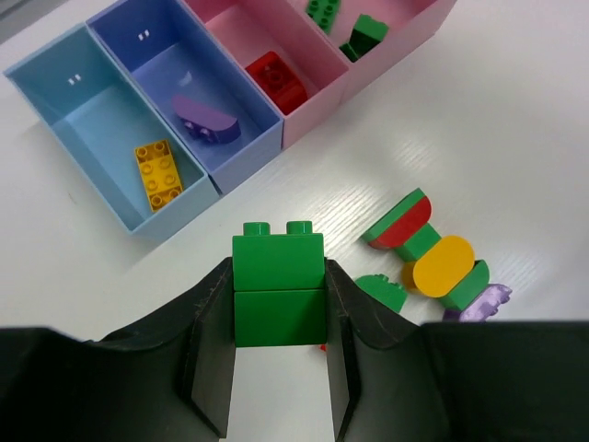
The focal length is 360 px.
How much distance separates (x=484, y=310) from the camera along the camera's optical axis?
1.026ft

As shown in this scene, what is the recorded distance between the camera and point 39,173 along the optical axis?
340 mm

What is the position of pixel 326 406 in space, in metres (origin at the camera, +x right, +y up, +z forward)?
(0.025, -0.165, 0.319)

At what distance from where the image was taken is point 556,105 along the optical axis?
0.384 meters

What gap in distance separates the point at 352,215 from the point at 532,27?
0.988ft

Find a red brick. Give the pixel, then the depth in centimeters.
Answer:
[277, 77], 34.9 centimeters

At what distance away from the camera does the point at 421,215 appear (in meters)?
0.324

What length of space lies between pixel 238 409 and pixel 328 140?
0.865 feet

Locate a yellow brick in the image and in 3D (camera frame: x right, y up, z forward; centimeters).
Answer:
(157,173), at (-12.6, 4.3, 32.4)

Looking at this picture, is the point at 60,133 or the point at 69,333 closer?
the point at 60,133

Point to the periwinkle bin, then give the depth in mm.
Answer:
(155, 63), 362 mm

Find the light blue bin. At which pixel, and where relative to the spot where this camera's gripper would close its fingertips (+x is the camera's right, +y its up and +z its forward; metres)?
(86, 110), offset (-0.199, 0.126, 0.198)

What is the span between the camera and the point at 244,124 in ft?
1.165

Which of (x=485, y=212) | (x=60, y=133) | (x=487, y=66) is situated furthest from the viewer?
(x=487, y=66)

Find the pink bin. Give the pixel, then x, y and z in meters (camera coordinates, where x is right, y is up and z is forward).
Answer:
(230, 33), at (-0.071, 0.196, 0.374)

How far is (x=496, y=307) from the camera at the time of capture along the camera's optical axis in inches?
12.38

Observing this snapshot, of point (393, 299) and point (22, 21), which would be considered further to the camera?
point (22, 21)

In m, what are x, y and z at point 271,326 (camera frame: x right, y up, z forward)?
(-0.009, -0.036, 0.124)

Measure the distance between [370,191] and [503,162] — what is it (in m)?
0.145

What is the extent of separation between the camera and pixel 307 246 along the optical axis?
12.5cm

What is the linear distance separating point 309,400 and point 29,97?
1.125 ft

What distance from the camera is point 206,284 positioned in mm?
111
